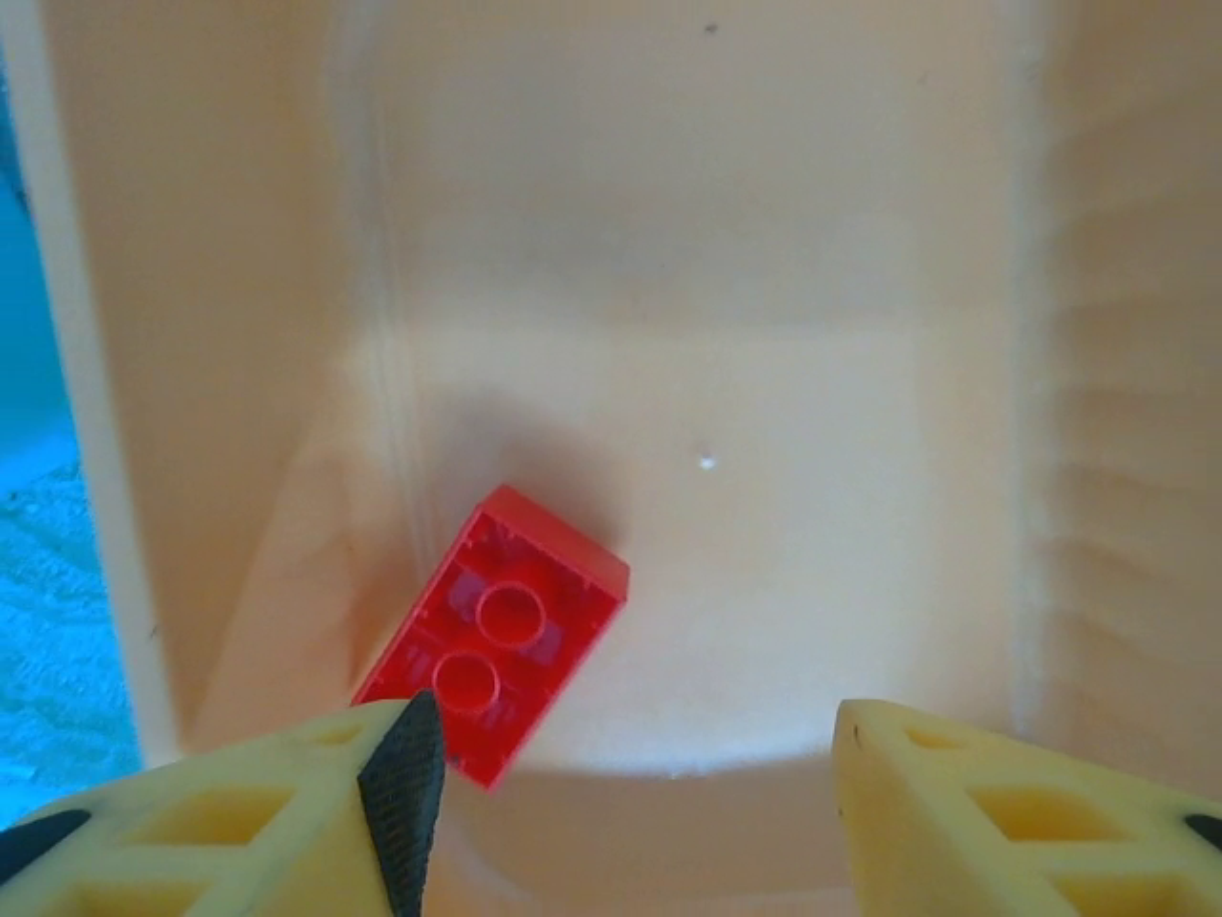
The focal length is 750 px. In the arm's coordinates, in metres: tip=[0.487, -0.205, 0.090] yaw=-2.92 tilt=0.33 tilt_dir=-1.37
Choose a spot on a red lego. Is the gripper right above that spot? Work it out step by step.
Red lego: pixel (493, 629)
Where the gripper would land: (627, 595)
Gap right in the image ≈ -0.025 m
Gap up in the image ≈ 0.000 m
Image right, in the arm's axes = (cos(yaw), sin(yaw)) = (cos(-2.92), sin(-2.92)) = (-0.976, -0.220)
Image up, in the arm's axes = (-sin(yaw), cos(yaw)) = (0.220, -0.976)
Move = gap right × image right + gap up × image up = -0.025 × (-0.976, -0.220) + 0.000 × (0.220, -0.976) = (0.024, 0.006) m
New position = tip + move = (0.487, -0.205) + (0.024, 0.006) = (0.511, -0.199) m
Length of the move = √(0.024² + 0.006²) = 0.025 m
Lined up (within 0.02 m)? 0.025 ≥ 0.02, so no
